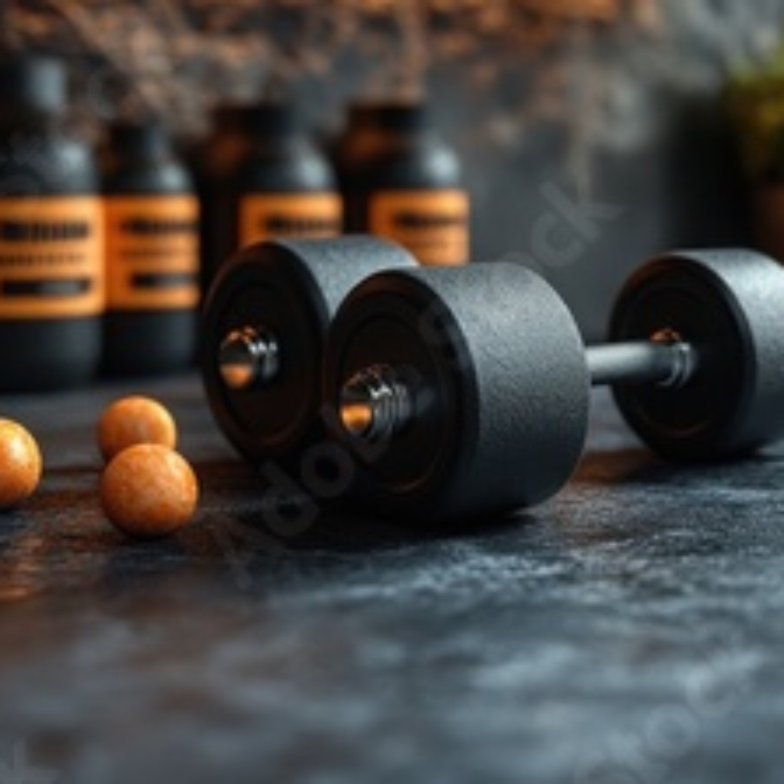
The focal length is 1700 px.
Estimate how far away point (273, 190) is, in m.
1.56
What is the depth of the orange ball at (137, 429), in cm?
104.5
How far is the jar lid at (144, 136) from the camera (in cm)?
148.3
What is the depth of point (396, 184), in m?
1.65
